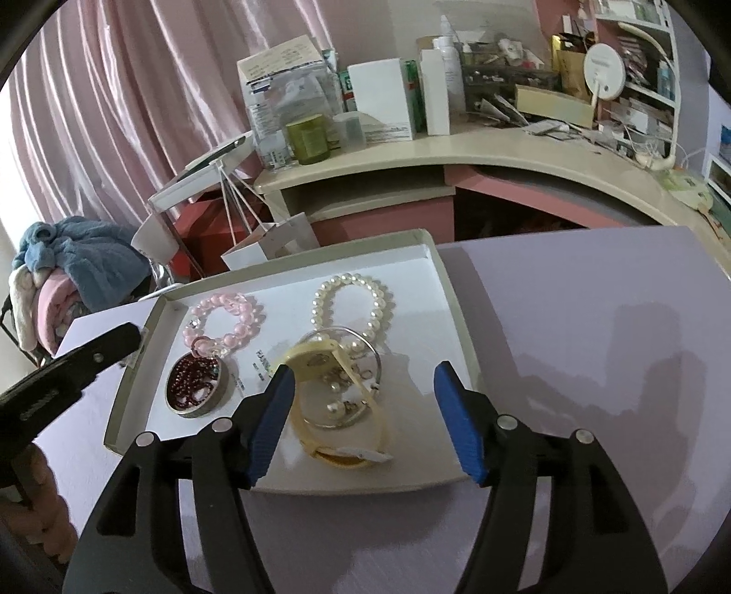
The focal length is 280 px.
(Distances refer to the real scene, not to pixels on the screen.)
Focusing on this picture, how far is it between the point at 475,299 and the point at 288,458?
0.565 ft

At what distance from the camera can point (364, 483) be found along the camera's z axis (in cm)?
13.2

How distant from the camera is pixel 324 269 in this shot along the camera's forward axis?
0.25m

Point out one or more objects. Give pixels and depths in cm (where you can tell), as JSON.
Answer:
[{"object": "shallow white tray", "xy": [343, 485]}, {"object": "white paper bag", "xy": [270, 247], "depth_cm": 51.3}, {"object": "curved cream desk", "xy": [503, 156], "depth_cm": 41.4}, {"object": "cream band", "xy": [315, 361]}, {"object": "pink bead bracelet", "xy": [249, 315]}, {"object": "pearl bracelet", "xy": [319, 311]}]

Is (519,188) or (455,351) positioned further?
(519,188)

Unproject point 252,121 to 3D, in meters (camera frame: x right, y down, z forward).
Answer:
(-0.225, -0.352, 0.451)

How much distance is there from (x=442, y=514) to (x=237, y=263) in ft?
1.80

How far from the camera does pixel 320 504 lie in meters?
0.13

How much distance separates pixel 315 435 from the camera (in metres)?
0.16

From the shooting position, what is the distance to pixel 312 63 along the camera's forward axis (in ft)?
1.56

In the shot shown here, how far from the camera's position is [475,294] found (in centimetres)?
20.6

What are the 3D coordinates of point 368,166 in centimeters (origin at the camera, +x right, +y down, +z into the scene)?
(0.7, -23.9, 47.7)

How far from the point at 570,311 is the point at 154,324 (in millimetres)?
394

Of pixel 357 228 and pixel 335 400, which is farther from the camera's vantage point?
pixel 357 228

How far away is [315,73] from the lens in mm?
442

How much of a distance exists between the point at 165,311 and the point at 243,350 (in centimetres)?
13.9

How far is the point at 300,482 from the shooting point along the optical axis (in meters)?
0.14

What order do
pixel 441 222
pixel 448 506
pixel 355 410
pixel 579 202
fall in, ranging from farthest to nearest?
pixel 441 222, pixel 579 202, pixel 355 410, pixel 448 506
